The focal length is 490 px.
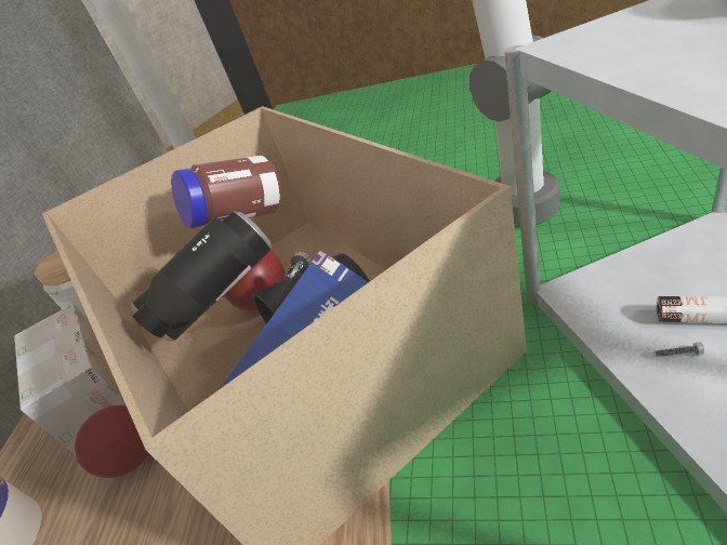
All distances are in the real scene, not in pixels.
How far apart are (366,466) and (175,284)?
0.691ft

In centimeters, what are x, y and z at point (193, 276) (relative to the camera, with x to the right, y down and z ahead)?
(-14.0, 0.3, 41.5)

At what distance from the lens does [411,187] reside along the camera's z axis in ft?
1.375

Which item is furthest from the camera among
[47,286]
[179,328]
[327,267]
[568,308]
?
[47,286]

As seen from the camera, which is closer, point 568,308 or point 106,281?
point 568,308

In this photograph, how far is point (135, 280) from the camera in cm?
58.8

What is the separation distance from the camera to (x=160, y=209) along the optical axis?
574 mm

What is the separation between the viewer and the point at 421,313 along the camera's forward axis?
319 mm

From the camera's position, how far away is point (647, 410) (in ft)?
1.106

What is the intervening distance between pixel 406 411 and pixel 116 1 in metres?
1.592

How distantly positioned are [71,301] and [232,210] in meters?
0.224

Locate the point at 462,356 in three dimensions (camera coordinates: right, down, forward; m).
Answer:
(0.075, 0.063, 0.368)

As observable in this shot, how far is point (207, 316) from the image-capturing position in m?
0.591

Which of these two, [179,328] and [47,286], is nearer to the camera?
[179,328]

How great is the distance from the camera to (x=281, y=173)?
64.4 cm

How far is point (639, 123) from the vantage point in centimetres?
23.7

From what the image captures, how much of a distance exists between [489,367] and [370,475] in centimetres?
12.7
